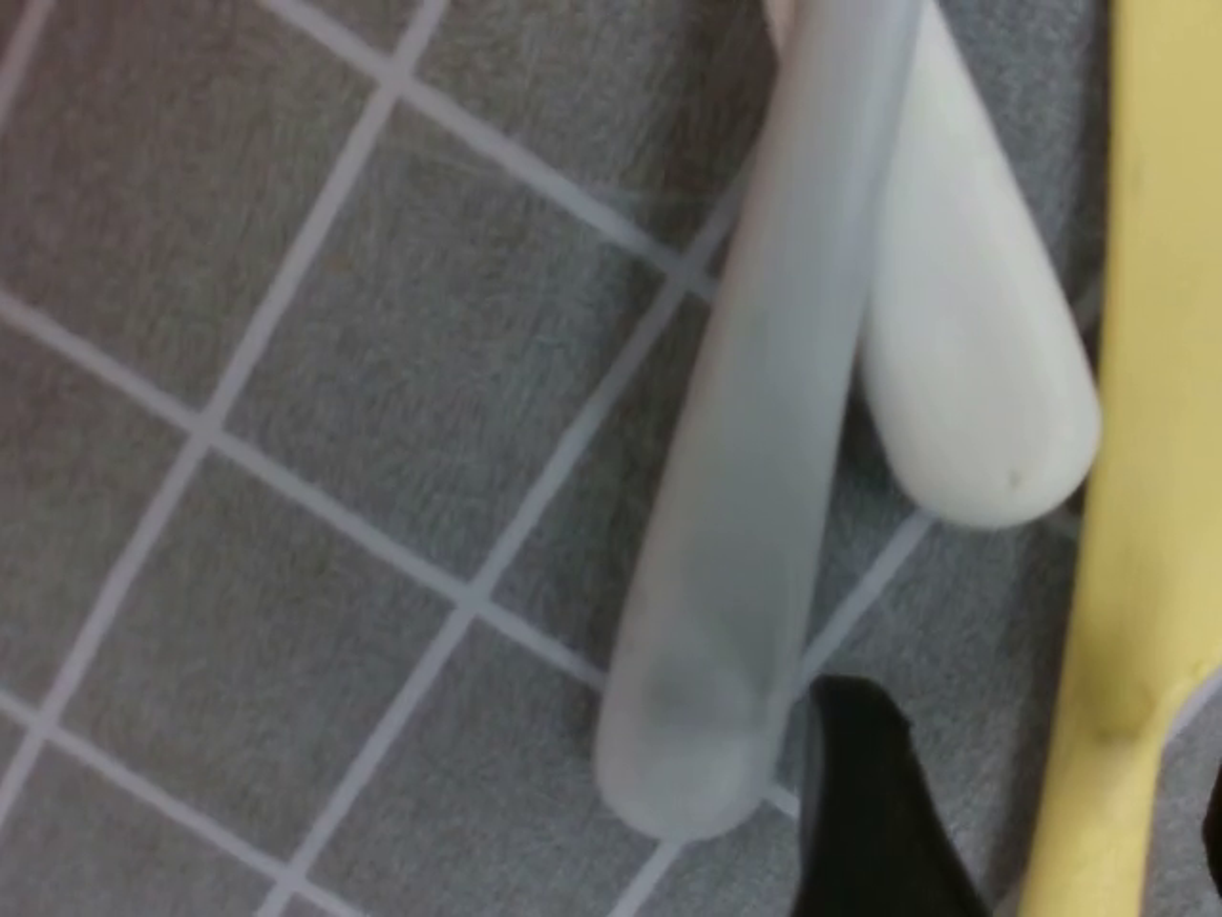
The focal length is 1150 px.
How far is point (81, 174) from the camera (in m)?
0.156
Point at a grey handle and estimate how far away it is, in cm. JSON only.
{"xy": [764, 480], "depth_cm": 14.2}
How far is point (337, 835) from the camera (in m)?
0.176
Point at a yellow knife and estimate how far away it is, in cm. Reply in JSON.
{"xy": [1137, 480], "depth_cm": 14.7}
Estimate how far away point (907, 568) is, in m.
0.155
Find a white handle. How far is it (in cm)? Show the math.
Location: (974, 383)
Edges: (871, 298), (1040, 239)
Size in the image = √((1040 - 871)² + (298 - 239)²) = 179 px
True size ≈ 2.1 cm
Depth = focal length · true size / size in the image = 1150 · 2.1 / 179 = 13.5 cm
